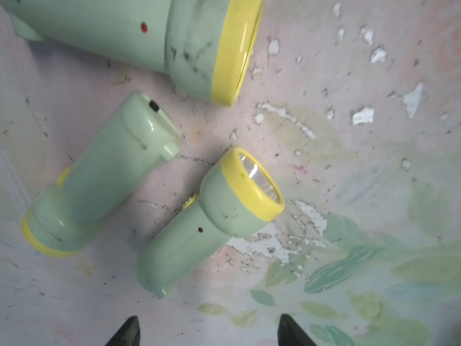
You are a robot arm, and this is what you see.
To aim the arm at the pale green plastic flashlight at (135, 141), jog it 3.9 cm to the left and 6.3 cm up.
The pale green plastic flashlight at (135, 141) lies at roughly 11.2 cm from the camera.
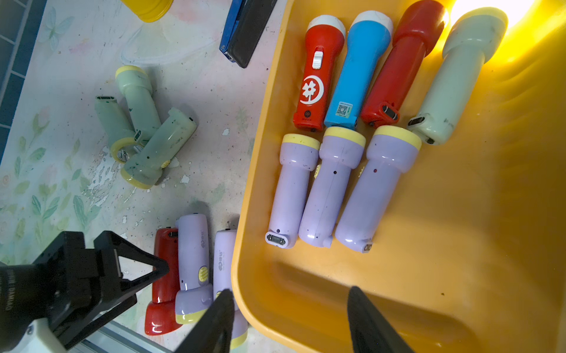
The shallow orange-yellow plastic tray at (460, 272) lies at roughly 20.2 cm from the camera.
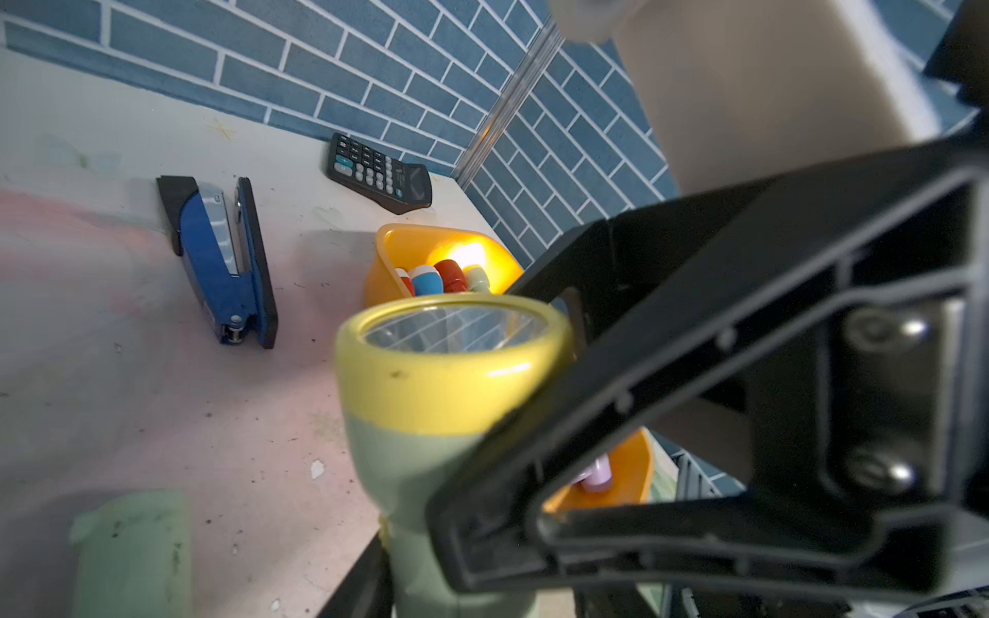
The yellow glow at (469, 254) lies at roughly 46.1 cm from the camera.
